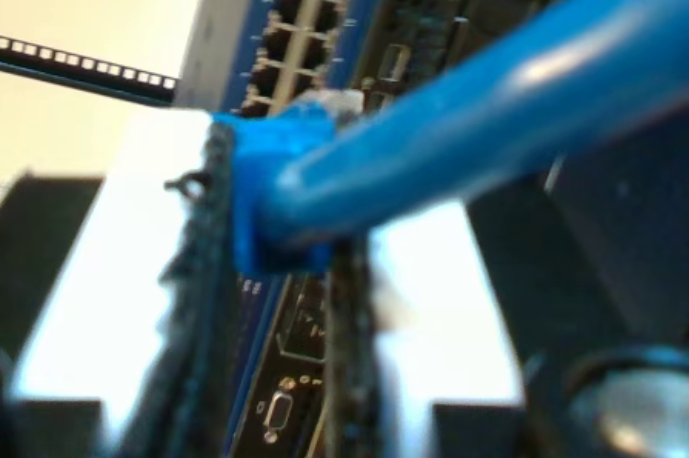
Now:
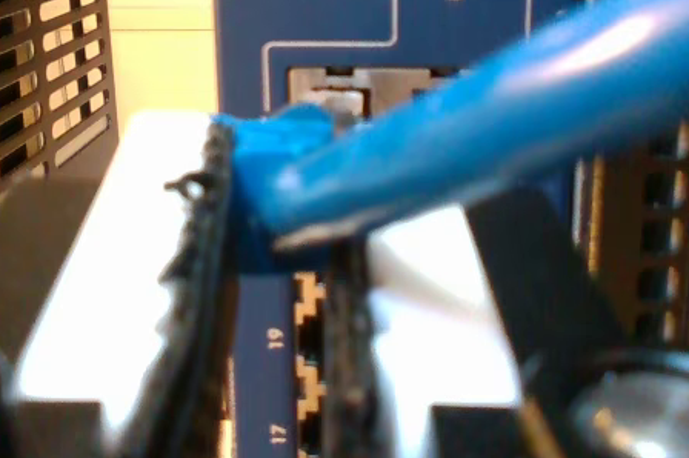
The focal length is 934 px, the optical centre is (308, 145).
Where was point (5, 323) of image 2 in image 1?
on the gripper
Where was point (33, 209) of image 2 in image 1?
on the gripper
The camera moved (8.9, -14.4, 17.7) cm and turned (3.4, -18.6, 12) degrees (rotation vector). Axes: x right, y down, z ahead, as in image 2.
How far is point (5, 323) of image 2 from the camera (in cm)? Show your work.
In image 1: it moves with the camera, so can't triangulate
Depth: about 7.1 cm
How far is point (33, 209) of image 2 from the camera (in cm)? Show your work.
In image 1: it moves with the camera, so can't triangulate
Depth: about 8.8 cm
